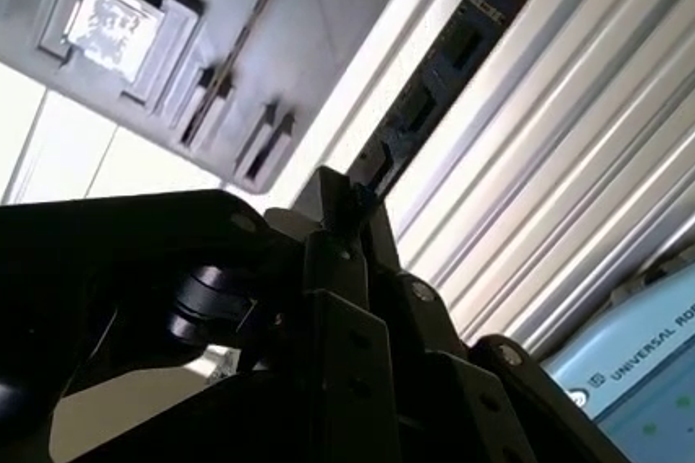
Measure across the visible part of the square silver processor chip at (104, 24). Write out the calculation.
Real size ≈ 3.6 cm
Endpoints: (75, 8), (148, 48)
Apparent size = sqrt((148 - 75)^2 + (48 - 8)^2) = 83 px
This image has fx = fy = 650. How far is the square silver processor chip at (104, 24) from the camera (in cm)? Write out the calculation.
Distance = focal length * real size / apparent size = 650 * 3.6 / 83 = 28.2 cm
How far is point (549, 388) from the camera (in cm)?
11.1
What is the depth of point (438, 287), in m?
0.387
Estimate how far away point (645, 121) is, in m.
0.337
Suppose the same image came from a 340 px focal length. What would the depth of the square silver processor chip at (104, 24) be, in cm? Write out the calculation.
Distance = focal length * real size / apparent size = 340 * 3.6 / 83 = 14.7 cm
